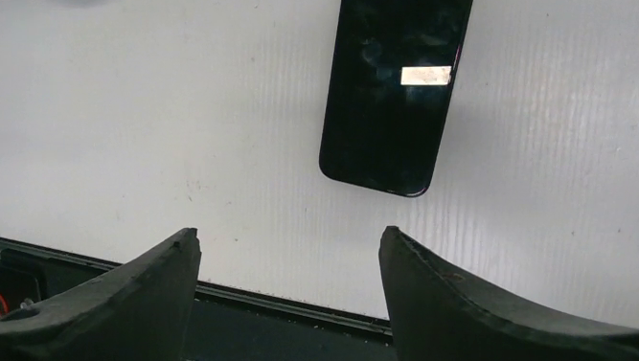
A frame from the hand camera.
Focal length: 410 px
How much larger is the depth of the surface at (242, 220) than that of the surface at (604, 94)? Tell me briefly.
3.5 inches farther.
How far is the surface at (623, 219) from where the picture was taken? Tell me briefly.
8.9 inches, roughly.
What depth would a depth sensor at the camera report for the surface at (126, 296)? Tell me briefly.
That's 3.4 inches.
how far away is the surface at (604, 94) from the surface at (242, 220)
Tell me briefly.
I'd say 9.2 inches.
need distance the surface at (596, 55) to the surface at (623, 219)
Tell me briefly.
Straight line: 3.4 inches.
